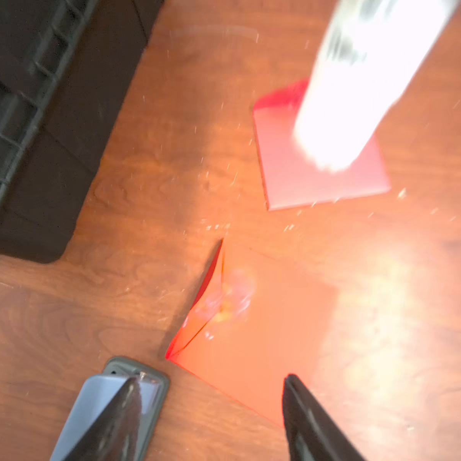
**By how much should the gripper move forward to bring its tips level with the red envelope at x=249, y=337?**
Looks like 12.9 cm.

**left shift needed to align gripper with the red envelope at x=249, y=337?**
no

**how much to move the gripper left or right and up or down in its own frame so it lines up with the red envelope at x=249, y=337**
Move 3.5 cm to the right and 11.5 cm down.

